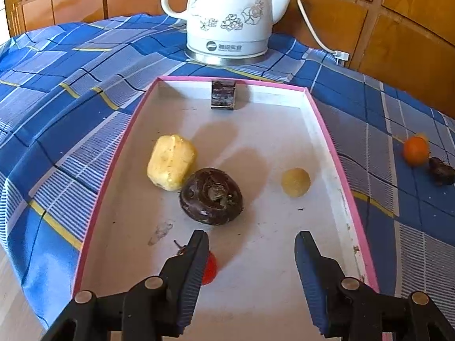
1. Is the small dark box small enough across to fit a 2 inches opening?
yes
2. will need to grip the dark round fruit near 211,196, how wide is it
1.8 inches
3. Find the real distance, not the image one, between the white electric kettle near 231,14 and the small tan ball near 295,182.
10.9 inches
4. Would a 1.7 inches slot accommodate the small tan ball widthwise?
yes
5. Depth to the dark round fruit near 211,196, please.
6.6 inches
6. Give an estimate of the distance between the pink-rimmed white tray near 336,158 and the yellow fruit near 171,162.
5.6 inches
